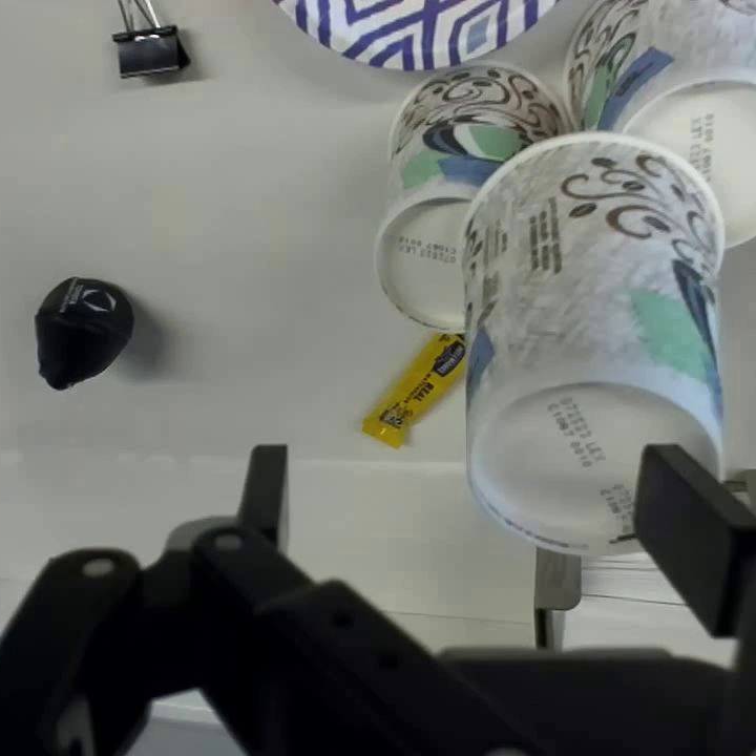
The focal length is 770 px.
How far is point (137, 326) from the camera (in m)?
0.50
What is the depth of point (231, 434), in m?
0.54
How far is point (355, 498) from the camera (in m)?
0.55
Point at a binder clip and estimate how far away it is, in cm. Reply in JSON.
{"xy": [149, 45], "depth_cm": 37.2}
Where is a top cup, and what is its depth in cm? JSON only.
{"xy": [681, 80], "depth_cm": 23.8}
